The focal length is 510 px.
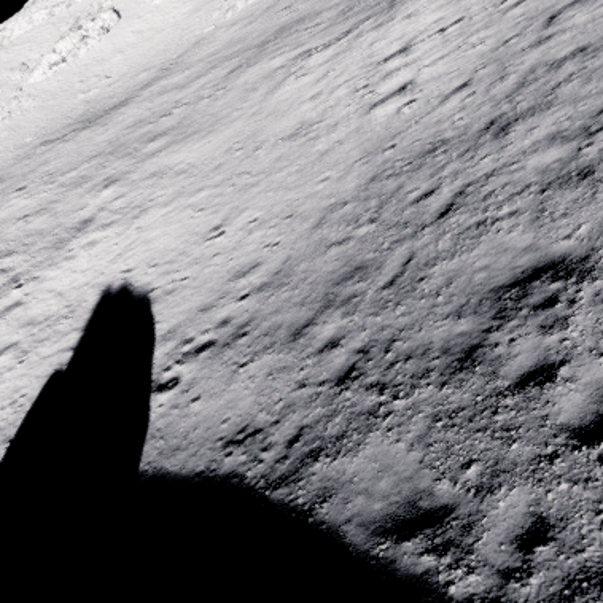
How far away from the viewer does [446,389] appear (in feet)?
24.9

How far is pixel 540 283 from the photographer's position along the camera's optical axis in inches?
306

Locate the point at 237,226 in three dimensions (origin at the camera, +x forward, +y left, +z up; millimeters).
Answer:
(16524, 2105, 2495)

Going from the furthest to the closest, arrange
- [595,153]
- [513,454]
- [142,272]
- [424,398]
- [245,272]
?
[142,272] → [245,272] → [595,153] → [424,398] → [513,454]

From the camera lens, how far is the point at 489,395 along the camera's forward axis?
7.05 m

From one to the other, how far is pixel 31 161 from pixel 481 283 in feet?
126

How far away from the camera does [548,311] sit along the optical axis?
7370mm

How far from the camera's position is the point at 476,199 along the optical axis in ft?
33.6

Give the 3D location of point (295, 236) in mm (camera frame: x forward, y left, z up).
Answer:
(14217, 191, 1871)

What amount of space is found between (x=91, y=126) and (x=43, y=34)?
3013cm

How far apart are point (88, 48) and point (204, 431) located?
54382mm

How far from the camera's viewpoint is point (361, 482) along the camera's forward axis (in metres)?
7.38

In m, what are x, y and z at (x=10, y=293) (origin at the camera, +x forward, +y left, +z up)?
(21.92, 12.71, 0.40)

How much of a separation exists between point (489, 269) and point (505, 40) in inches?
359

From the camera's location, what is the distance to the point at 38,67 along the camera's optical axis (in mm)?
49981

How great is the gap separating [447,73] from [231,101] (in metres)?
13.9

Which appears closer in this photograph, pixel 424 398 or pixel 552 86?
pixel 424 398

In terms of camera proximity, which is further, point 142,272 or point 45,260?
point 45,260

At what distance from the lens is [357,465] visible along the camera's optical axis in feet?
25.1

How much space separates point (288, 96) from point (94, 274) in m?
11.3

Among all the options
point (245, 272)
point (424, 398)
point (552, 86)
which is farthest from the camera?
point (245, 272)

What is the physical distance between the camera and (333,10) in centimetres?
2837

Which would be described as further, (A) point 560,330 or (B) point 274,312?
(B) point 274,312
